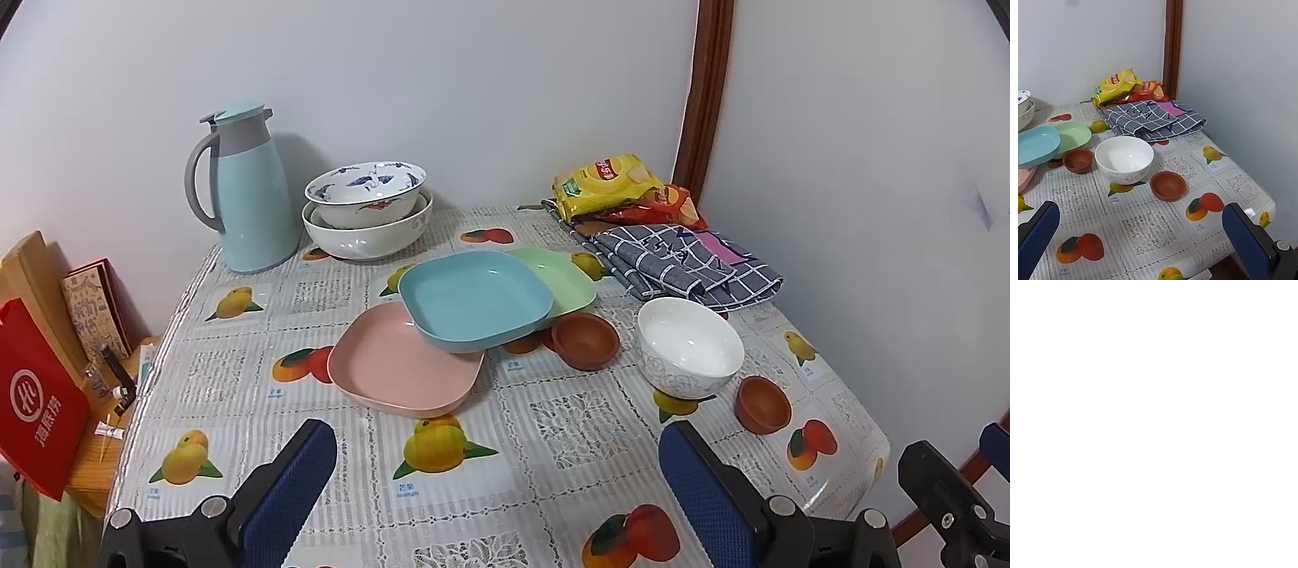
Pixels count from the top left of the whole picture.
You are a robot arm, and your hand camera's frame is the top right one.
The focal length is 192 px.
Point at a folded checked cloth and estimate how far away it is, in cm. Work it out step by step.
Position in the image: (1153, 118)
Edge pixels: (1105, 122), (1206, 122)
Span in the image = 1206 - 1105 = 101 px
Real span ≈ 30.1 cm
Depth = focal length · real span / span in the image = 192 · 30.1 / 101 = 57.2 cm
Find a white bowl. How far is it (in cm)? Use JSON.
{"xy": [1124, 158], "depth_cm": 44.1}
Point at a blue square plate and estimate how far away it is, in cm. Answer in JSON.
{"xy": [1033, 147], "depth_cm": 43.2}
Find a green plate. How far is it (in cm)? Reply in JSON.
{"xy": [1075, 134], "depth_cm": 54.2}
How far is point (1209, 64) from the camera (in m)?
0.622
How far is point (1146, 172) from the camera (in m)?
0.379
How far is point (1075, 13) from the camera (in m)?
0.549
